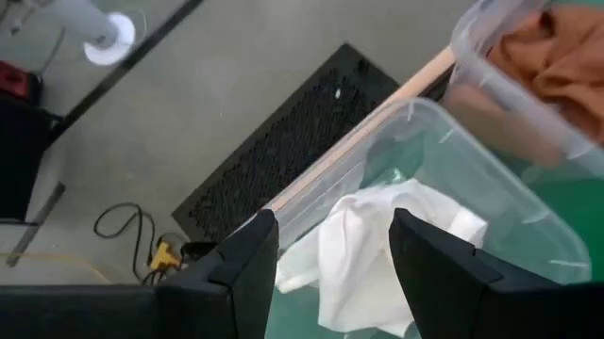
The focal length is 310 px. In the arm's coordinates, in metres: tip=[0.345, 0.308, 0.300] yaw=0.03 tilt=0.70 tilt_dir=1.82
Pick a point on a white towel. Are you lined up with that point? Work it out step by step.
White towel: at (338, 258)
Where the gripper would land if lowered vertically: (353, 255)
Gap right in the image ≈ -0.013 m
Gap up in the image ≈ -0.002 m
Image right, in the arm's axes = (cos(yaw), sin(yaw)) = (cos(0.03), sin(0.03)) = (1.000, 0.030)
Image up, in the arm's axes = (-sin(yaw), cos(yaw)) = (-0.030, 1.000)
Move = gap right * image right + gap up * image up = -0.013 * (1.000, 0.030) + (-0.002) * (-0.030, 1.000) = (-0.013, -0.002) m
New position = tip + move = (0.345, 0.308) + (-0.013, -0.002) = (0.332, 0.306) m
Distance to move = sqrt((-0.013)^2 + (-0.002)^2) = 0.013 m
Lined up (within 0.02 m)? 0.013 < 0.02, so yes
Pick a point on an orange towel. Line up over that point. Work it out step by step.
Orange towel: at (548, 55)
Where the gripper would land if lowered vertically: (353, 255)
Gap right in the image ≈ 0.210 m
Gap up in the image ≈ 0.197 m
Image right, in the arm's axes = (cos(yaw), sin(yaw)) = (cos(0.03), sin(0.03)) = (1.000, 0.030)
Image up, in the arm's axes = (-sin(yaw), cos(yaw)) = (-0.030, 1.000)
Move = gap right * image right + gap up * image up = 0.210 * (1.000, 0.030) + 0.197 * (-0.030, 1.000) = (0.204, 0.203) m
New position = tip + move = (0.345, 0.308) + (0.204, 0.203) = (0.549, 0.511) m
Distance to move = sqrt(0.204^2 + 0.203^2) = 0.288 m
Lined up before moving (within 0.02 m)? 0.288 >= 0.02, so no
